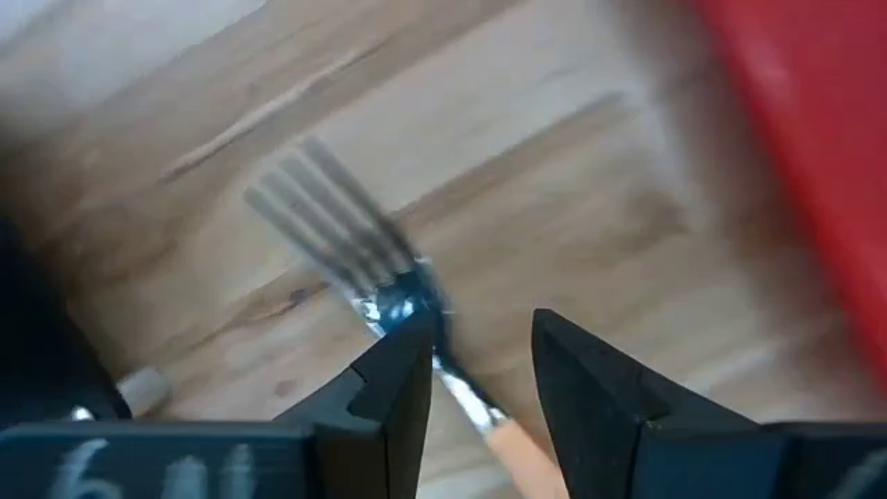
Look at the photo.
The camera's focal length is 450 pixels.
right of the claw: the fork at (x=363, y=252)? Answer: No.
